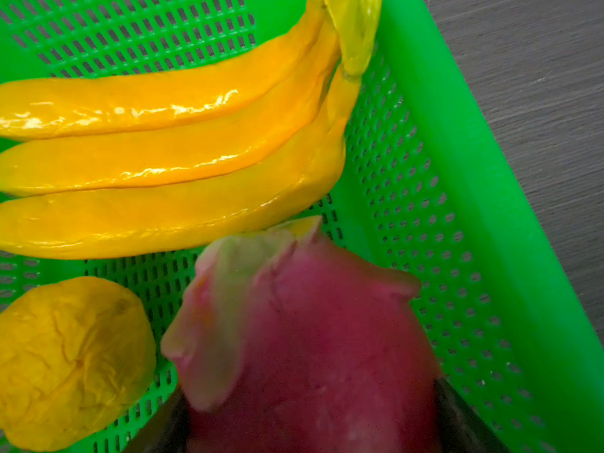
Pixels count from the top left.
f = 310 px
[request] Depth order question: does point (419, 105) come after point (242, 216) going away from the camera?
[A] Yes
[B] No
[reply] B
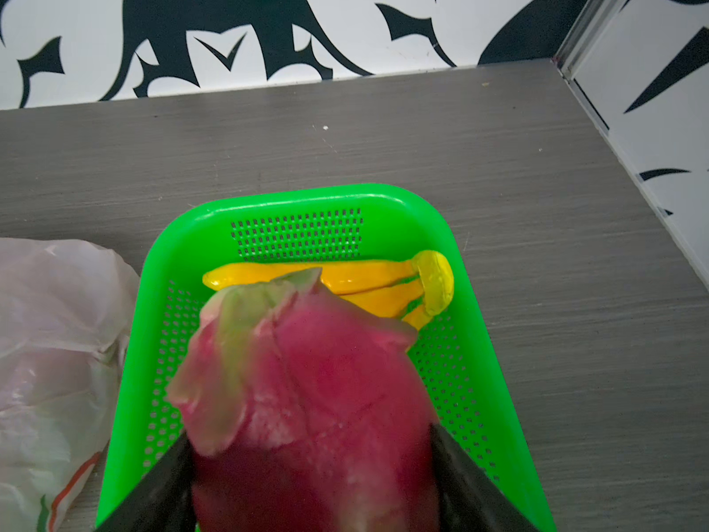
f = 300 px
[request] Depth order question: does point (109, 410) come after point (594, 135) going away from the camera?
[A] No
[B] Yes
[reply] A
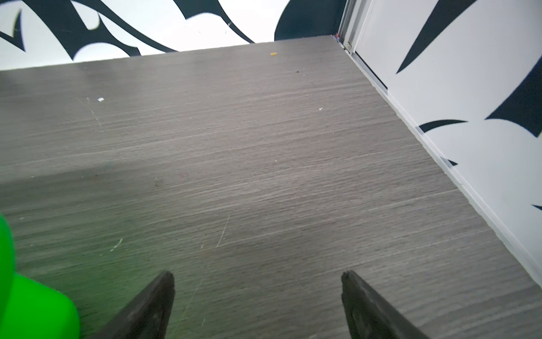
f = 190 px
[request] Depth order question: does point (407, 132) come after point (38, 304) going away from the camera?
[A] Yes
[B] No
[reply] A
